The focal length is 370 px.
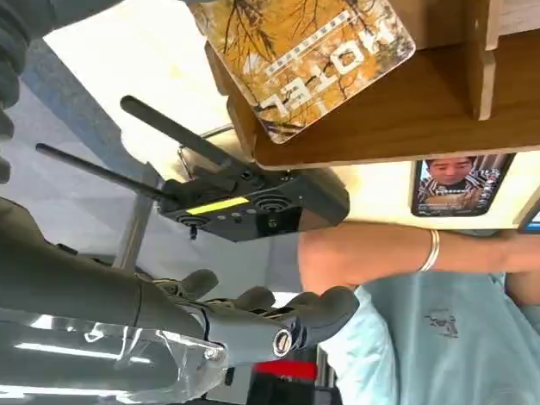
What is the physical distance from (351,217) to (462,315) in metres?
0.267

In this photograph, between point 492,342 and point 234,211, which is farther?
point 492,342

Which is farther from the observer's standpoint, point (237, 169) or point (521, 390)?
point (521, 390)

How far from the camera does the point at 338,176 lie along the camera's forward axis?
0.420 metres

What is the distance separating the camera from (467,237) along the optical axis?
500 mm

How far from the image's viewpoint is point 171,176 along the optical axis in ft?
1.462

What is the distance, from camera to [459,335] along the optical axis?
1.873 ft

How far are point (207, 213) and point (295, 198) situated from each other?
10.0 cm

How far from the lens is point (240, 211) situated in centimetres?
38.7

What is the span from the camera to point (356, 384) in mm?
510

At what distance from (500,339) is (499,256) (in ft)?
0.538

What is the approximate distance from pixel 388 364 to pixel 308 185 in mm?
324

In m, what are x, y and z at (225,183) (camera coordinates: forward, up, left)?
(0.361, 0.019, 0.044)

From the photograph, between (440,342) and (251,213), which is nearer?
(251,213)

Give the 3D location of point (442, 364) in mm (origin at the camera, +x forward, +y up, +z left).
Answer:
(546, -236, -251)

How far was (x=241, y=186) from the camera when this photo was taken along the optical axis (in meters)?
0.353

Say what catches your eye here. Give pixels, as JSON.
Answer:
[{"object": "card", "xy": [307, 56]}]

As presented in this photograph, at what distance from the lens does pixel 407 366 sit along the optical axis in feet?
1.788
